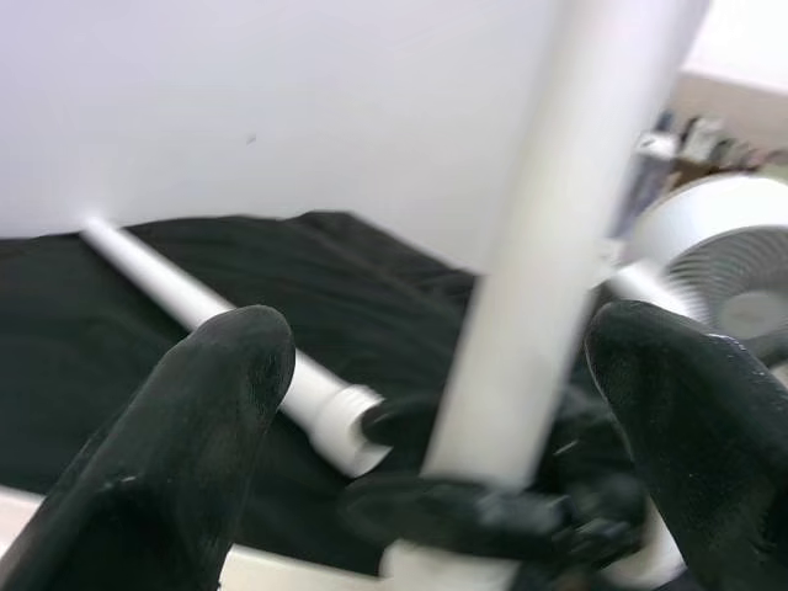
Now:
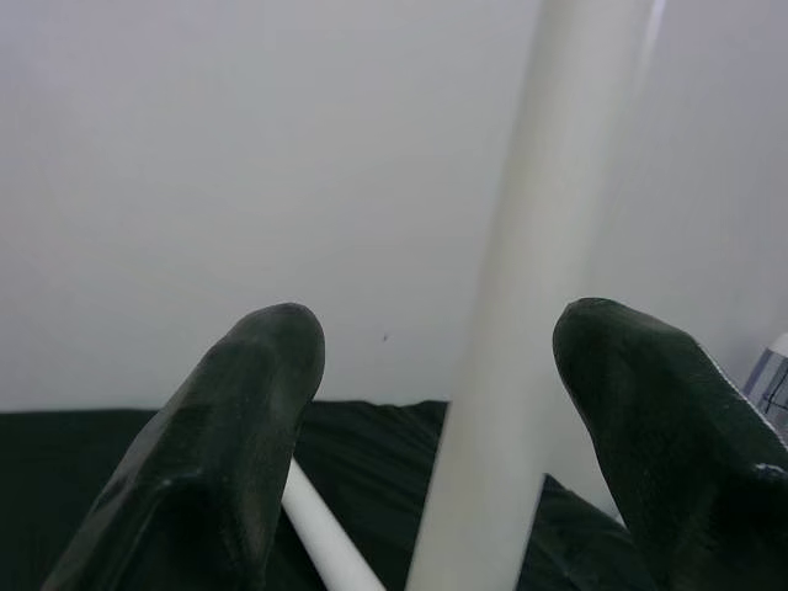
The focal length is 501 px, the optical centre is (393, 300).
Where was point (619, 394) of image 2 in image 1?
on the gripper
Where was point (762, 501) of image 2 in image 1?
on the gripper
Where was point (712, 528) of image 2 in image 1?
on the gripper
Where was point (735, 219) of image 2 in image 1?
out of view
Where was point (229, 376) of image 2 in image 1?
on the gripper
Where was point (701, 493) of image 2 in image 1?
on the gripper
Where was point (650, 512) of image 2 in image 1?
on the gripper
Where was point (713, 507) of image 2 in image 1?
on the gripper
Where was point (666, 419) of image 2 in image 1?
on the gripper
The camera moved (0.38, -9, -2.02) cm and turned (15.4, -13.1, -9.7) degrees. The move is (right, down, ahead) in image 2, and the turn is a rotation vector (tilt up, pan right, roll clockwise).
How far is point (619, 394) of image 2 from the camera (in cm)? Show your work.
In image 1: it moves with the camera, so can't triangulate
Depth ≈ 7.6 cm
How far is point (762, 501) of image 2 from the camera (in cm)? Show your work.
In image 1: it moves with the camera, so can't triangulate
Depth ≈ 5.4 cm
